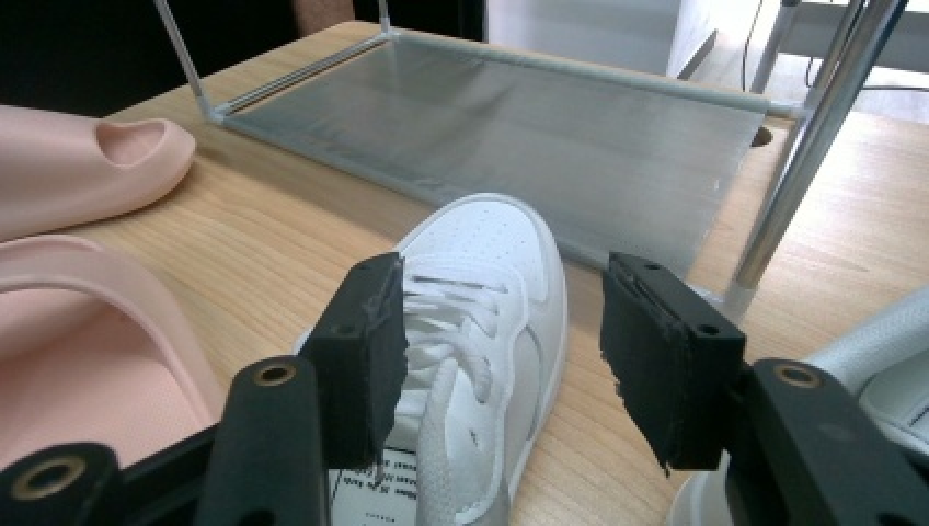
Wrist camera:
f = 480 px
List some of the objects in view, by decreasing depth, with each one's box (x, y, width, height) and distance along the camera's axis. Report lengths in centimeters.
pink slipper: [0, 105, 195, 136]; 34.0 cm
pink slipper: [0, 237, 223, 232]; 25.3 cm
white sneaker: [333, 195, 234, 331]; 16.6 cm
white sneaker: [666, 287, 263, 239]; 13.8 cm

